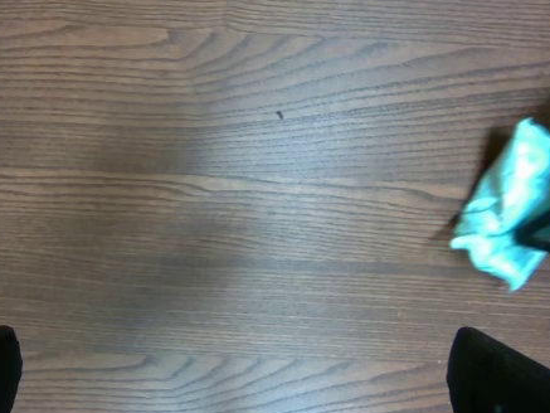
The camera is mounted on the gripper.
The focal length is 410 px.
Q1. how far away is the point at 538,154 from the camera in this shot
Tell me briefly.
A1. Estimated at 345mm.

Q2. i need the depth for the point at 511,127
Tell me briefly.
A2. Roughly 381mm from the viewpoint.

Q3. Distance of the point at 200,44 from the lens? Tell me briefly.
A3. The depth is 339mm.

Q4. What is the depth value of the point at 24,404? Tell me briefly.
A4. Close to 342mm.

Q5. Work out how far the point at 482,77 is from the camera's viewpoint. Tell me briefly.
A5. Around 374mm.

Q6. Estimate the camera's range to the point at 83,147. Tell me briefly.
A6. 332mm from the camera.

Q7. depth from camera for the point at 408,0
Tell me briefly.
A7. The point at 408,0 sits about 360mm away.

